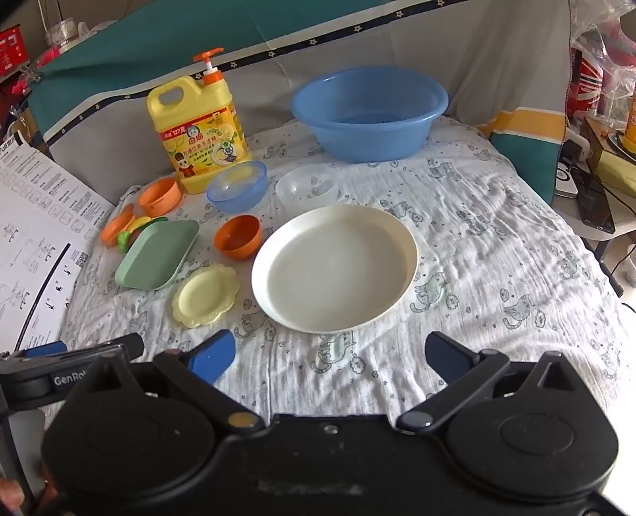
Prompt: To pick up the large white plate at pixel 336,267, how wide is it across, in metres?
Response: 0.189 metres

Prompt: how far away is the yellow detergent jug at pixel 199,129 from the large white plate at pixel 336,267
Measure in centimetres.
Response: 34.1 centimetres

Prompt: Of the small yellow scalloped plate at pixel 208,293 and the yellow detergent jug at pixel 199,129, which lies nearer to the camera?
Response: The small yellow scalloped plate

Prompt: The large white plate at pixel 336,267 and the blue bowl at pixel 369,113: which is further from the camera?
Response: The blue bowl

